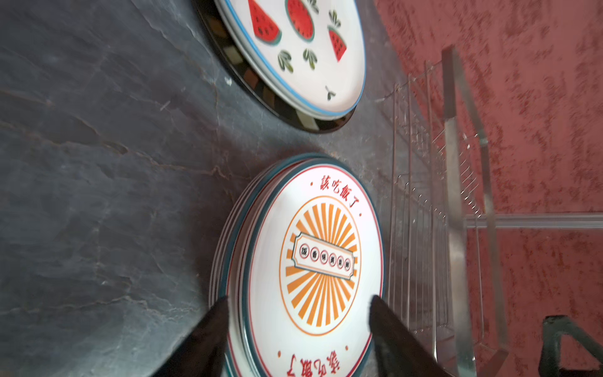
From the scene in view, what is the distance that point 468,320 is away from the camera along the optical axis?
20.0 cm

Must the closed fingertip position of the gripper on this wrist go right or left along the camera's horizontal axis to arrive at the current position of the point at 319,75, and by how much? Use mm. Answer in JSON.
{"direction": "right", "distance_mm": 22}

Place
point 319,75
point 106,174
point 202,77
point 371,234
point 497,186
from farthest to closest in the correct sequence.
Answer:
point 497,186
point 371,234
point 319,75
point 202,77
point 106,174

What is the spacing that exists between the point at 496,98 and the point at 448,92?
33.4 cm

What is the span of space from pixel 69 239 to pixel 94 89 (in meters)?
0.078

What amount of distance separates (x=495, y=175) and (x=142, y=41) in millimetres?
865

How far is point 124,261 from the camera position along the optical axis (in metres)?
0.121

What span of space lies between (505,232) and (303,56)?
95.3cm

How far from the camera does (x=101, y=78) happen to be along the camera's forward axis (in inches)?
4.83

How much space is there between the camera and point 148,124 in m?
0.136

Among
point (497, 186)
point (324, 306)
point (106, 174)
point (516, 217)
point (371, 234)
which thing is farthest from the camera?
point (516, 217)

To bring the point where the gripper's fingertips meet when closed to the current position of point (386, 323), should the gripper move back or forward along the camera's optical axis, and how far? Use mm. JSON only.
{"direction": "back", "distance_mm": 18}

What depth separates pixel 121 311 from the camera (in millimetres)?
118

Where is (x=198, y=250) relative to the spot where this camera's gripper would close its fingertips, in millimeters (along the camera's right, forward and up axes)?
(-70, 55, 10)

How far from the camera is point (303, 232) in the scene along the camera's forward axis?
0.182 metres

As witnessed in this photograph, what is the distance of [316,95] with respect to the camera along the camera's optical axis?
20.8 cm

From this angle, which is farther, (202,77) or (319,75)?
(319,75)

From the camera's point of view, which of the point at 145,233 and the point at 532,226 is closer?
the point at 145,233

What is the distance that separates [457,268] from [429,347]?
314 mm

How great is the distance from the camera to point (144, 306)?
125 millimetres

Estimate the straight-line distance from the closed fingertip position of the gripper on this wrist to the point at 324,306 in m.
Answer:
0.110

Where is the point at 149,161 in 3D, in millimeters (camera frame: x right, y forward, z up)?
(-95, 135, 15)

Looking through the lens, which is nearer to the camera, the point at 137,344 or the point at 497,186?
the point at 137,344

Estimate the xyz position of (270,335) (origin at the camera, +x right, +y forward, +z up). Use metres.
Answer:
(-0.019, 0.143, -0.094)

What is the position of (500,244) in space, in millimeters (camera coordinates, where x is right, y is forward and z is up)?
(708, 741, -187)

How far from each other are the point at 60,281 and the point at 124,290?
2.7cm

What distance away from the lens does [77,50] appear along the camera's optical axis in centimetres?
11.7
